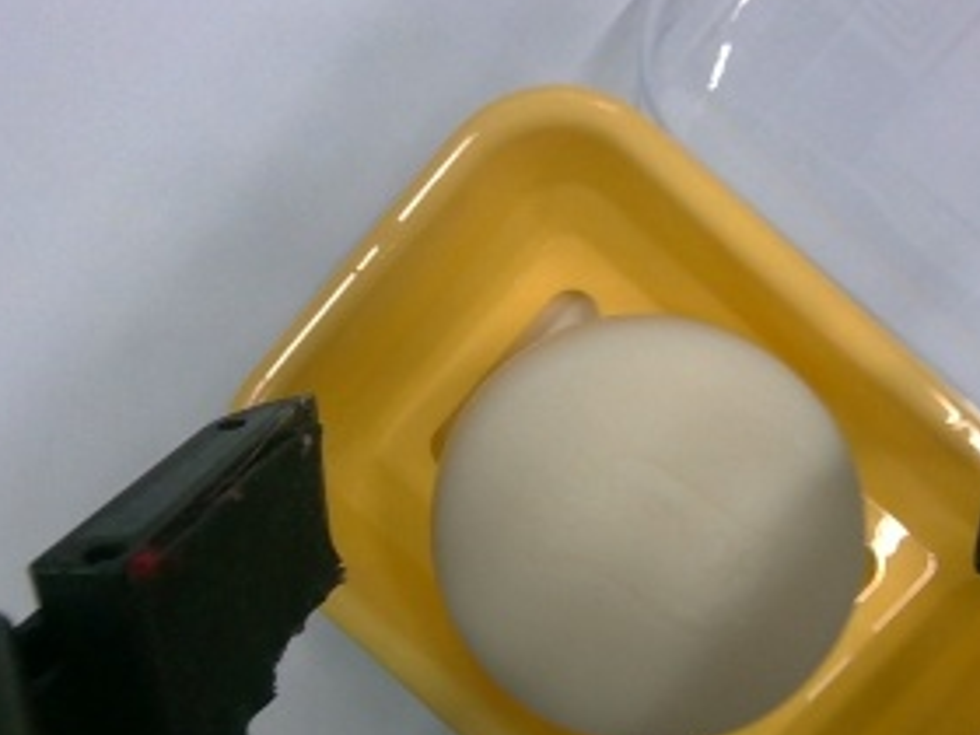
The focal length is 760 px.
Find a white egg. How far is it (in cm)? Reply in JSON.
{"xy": [649, 526], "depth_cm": 10.5}
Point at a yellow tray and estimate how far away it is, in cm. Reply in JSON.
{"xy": [369, 316], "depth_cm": 12.5}
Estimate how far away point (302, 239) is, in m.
0.157
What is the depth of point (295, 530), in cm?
8.6
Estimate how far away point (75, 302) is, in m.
0.162
